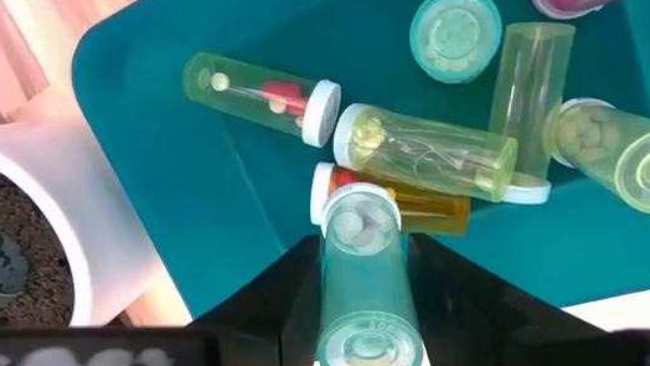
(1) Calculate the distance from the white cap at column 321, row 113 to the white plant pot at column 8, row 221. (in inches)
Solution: 4.8
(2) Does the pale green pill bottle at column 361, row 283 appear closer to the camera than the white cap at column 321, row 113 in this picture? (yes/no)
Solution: yes
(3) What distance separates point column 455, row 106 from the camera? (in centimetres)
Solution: 16.0
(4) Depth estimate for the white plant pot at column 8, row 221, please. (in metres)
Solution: 0.149
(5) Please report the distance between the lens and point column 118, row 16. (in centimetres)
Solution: 11.6
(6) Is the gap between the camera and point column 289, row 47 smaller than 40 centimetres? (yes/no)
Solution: yes
